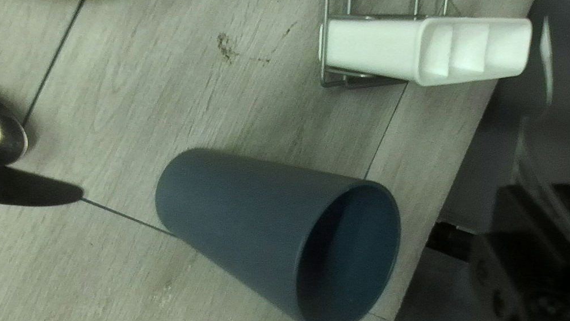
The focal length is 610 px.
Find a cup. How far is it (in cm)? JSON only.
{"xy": [248, 224], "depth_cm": 32.1}
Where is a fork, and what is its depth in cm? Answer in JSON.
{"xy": [547, 65], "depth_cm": 72.0}
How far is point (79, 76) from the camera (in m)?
0.350
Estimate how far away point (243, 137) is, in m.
0.449
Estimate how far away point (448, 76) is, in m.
0.423
